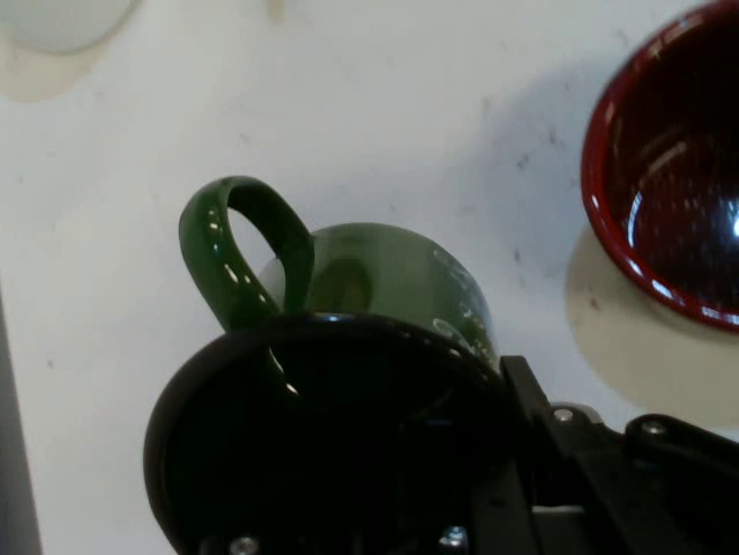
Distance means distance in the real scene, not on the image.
What is the Euclidean distance between the point at <573, 362> and the point at <413, 41>?
Answer:
About 168 mm.
How far away from the viewer does the point at <573, 362> sit?
Answer:
283 mm.
Work out how much farther the point at <13, 509> lies from the camera than the point at <486, 152> does.
Answer:
61 mm.
In the actual world, the point at <486, 152> is how far from the point at <440, 59>?
Answer:
Roughly 52 mm in a straight line.
What depth does the camera see the point at <367, 190> at?
Answer:
The point at <367, 190> sits about 331 mm away.
Camera-to-point at <413, 41> range?
Answer:
It's roughly 336 mm from the lens.
